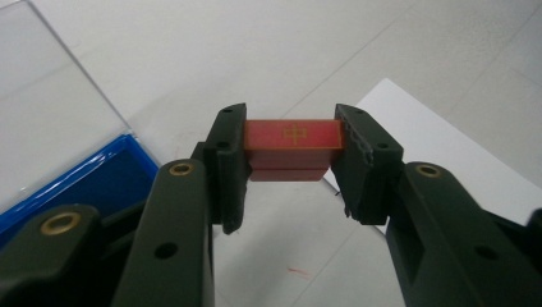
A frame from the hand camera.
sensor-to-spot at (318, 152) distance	3.4 inches
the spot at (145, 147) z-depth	7.8 inches
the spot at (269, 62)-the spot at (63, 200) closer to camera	the spot at (63, 200)
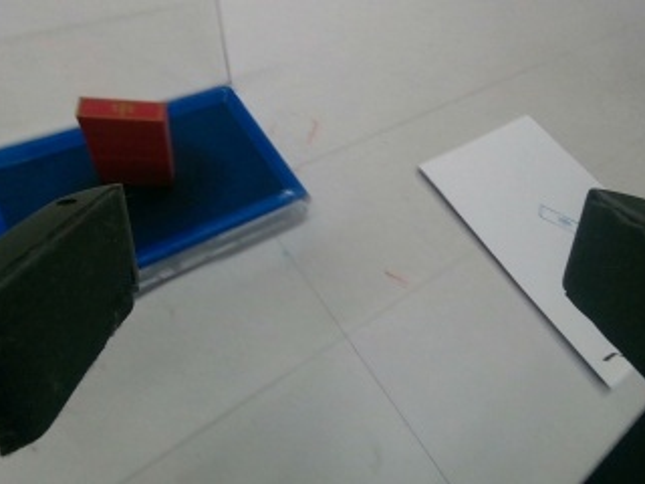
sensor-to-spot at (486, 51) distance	13.3 inches
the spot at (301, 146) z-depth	10.0 inches
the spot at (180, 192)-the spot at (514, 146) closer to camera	the spot at (180, 192)
